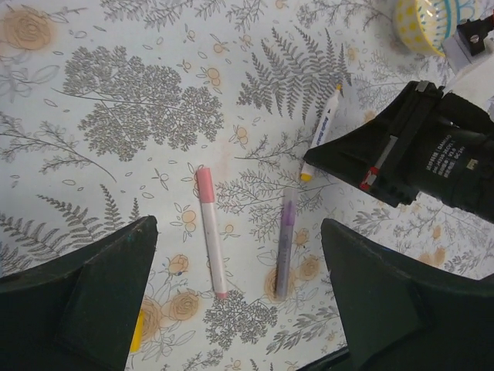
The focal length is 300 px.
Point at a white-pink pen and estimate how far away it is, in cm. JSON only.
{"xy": [209, 233], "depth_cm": 27.7}
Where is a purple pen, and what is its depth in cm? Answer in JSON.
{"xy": [285, 247], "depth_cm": 31.6}
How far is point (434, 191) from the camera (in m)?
0.229
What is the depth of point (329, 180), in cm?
35.0
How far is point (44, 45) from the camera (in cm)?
21.7
